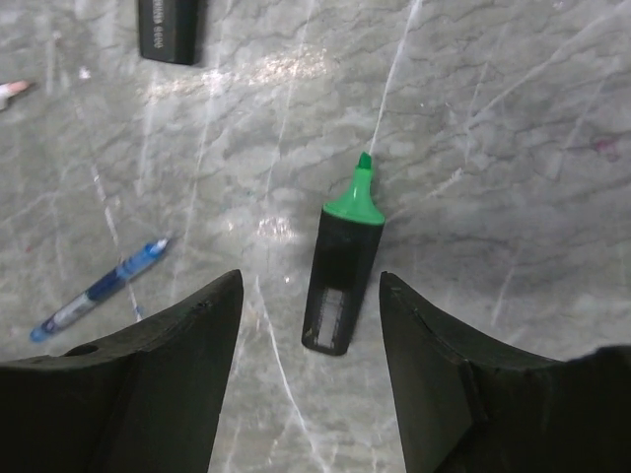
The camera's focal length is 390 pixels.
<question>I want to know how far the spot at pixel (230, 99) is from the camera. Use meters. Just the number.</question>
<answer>0.172</answer>
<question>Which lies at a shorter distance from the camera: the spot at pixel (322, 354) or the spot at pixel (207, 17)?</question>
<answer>spot at pixel (207, 17)</answer>
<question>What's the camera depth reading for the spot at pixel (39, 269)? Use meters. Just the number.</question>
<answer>0.224</answer>
